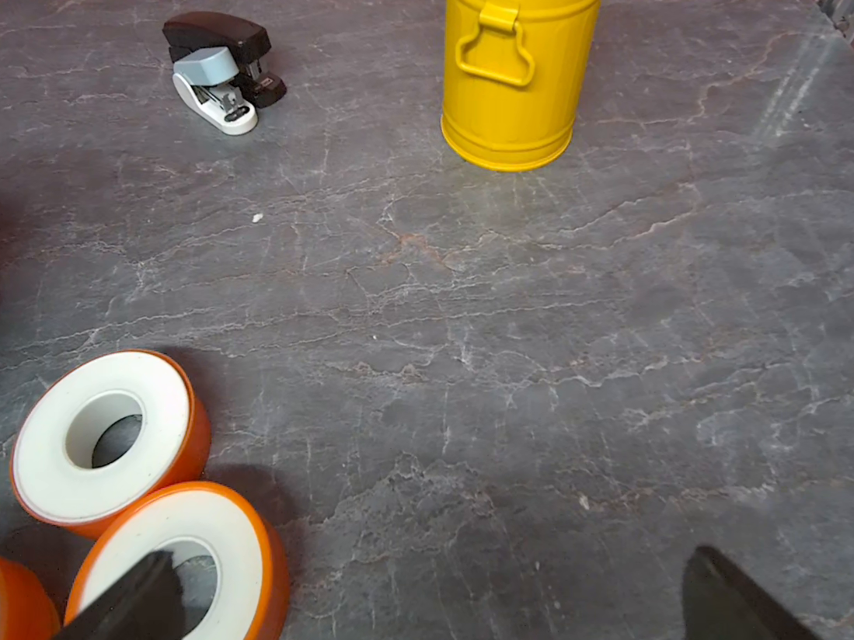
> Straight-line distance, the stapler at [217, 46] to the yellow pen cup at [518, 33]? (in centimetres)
I get 21.6 centimetres.
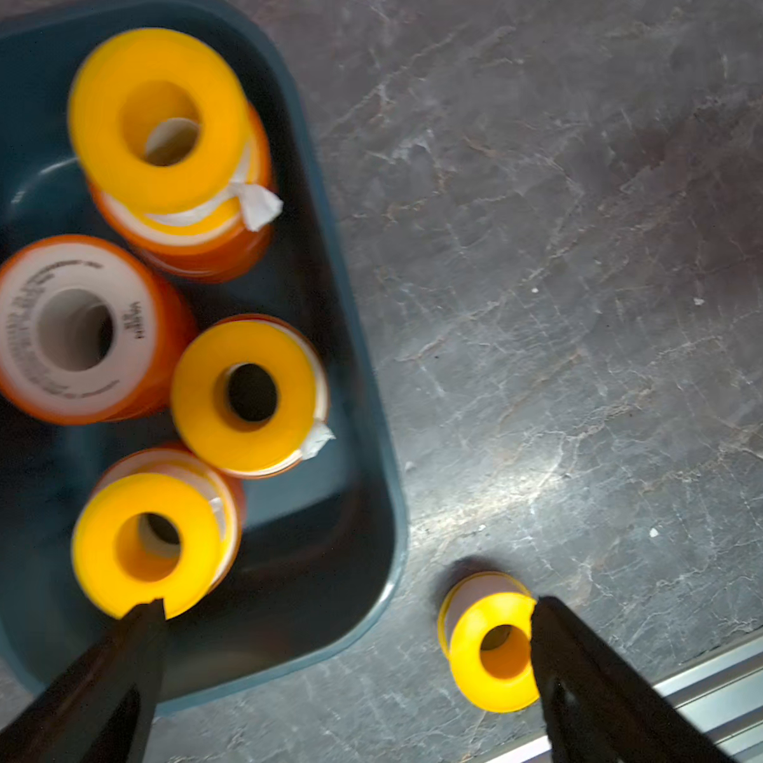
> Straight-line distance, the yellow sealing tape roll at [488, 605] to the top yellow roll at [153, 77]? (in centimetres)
I get 25.6 centimetres.
